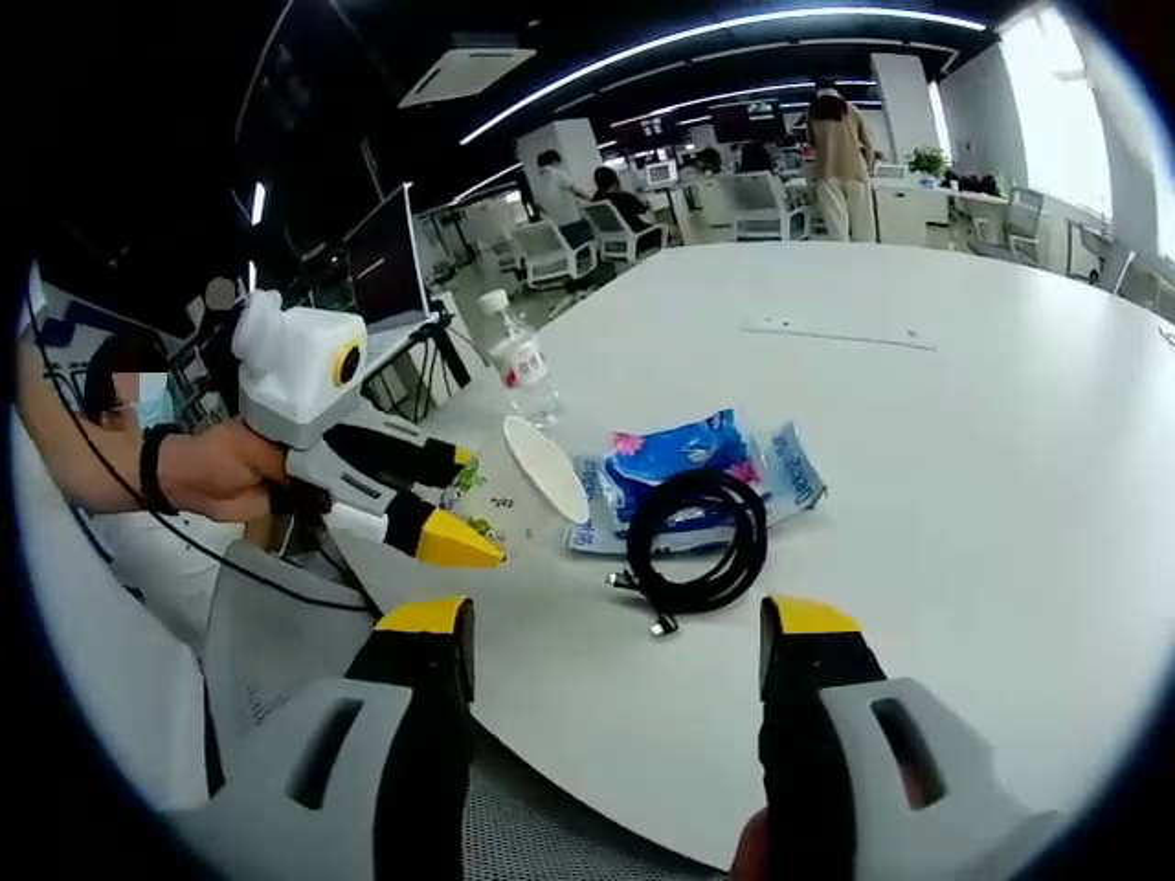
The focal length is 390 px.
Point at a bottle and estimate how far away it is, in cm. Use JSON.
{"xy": [516, 353], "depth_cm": 41.7}
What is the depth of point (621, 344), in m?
0.614
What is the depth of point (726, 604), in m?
0.224
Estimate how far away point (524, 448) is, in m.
0.202
